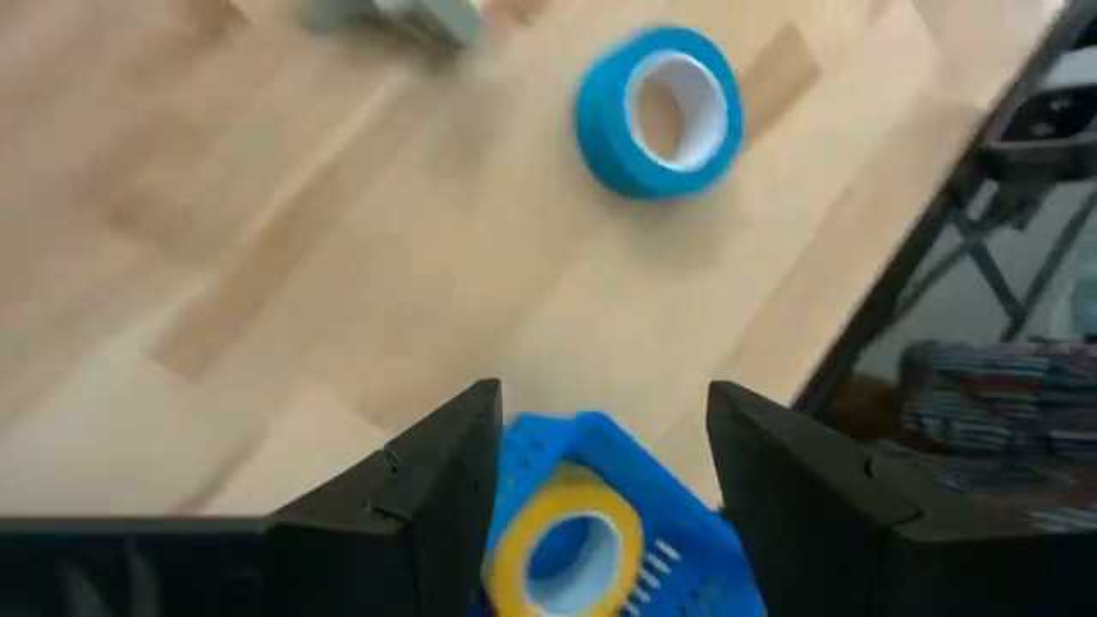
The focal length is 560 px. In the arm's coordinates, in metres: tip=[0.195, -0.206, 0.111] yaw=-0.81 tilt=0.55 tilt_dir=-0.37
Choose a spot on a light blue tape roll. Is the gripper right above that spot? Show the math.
Light blue tape roll: at (669, 53)
Spot straight below the gripper: (433, 332)
Gap right in the image ≈ 0.080 m
Gap up in the image ≈ 0.102 m
Image right, in the arm's axes = (cos(yaw), sin(yaw)) = (cos(-0.81), sin(-0.81)) = (0.689, -0.724)
Image up, in the arm's axes = (-sin(yaw), cos(yaw)) = (0.724, 0.689)
Move = gap right × image right + gap up × image up = 0.080 × (0.689, -0.724) + 0.102 × (0.724, 0.689) = (0.129, 0.012) m
Goal = tip + move = (0.195, -0.206) + (0.129, 0.012) = (0.324, -0.194) m
Length of the move = √(0.129² + 0.012²) = 0.130 m
Lined up (within 0.02 m)? 0.130 ≥ 0.02, so no
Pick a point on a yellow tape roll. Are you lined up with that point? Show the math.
Yellow tape roll: at (588, 590)
Spot straight below the gripper: (433, 332)
Gap right in the image ≈ 0.048 m
Gap up in the image ≈ -0.101 m
Image right, in the arm's axes = (cos(yaw), sin(yaw)) = (cos(-0.81), sin(-0.81)) = (0.689, -0.724)
Image up, in the arm's axes = (-sin(yaw), cos(yaw)) = (0.724, 0.689)
Move = gap right × image right + gap up × image up = 0.048 × (0.689, -0.724) + (-0.101) × (0.724, 0.689) = (-0.040, -0.104) m
Goal = tip + move = (0.195, -0.206) + (-0.040, -0.104) = (0.155, -0.310) m
Length of the move = √((-0.040)² + (-0.104)²) = 0.111 m
Lined up (within 0.02 m)? 0.111 ≥ 0.02, so no
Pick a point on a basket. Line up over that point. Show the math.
Basket: at (695, 581)
Spot straight below the gripper: (433, 332)
Gap right in the image ≈ 0.082 m
Gap up in the image ≈ -0.096 m
Image right, in the arm's axes = (cos(yaw), sin(yaw)) = (cos(-0.81), sin(-0.81)) = (0.689, -0.724)
Image up, in the arm's axes = (-sin(yaw), cos(yaw)) = (0.724, 0.689)
Move = gap right × image right + gap up × image up = 0.082 × (0.689, -0.724) + (-0.096) × (0.724, 0.689) = (-0.013, -0.126) m
Goal = tip + move = (0.195, -0.206) + (-0.013, -0.126) = (0.182, -0.332) m
Length of the move = √((-0.013)² + (-0.126)²) = 0.127 m
Lined up before moving (within 0.02 m)? 0.127 ≥ 0.02, so no
